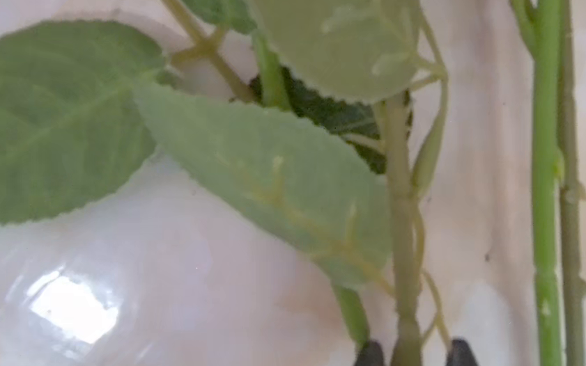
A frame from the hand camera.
Is the spot at <378, 304> more distant from the camera than 6 centimeters? Yes or no? Answer: yes
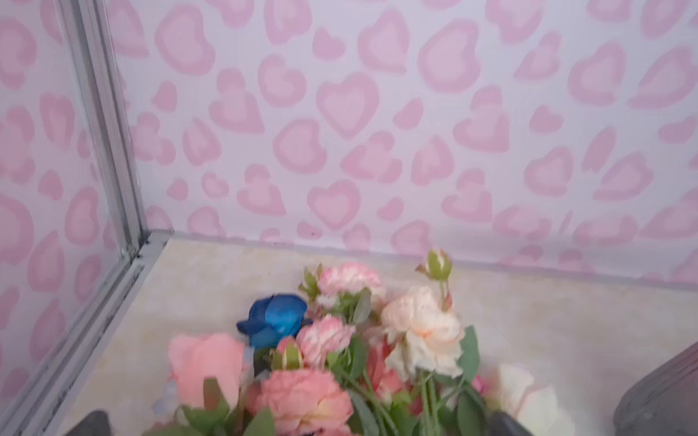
Is the spot at <300, 287> more distant from the camera than 100 centimeters? Yes or no? Answer: no
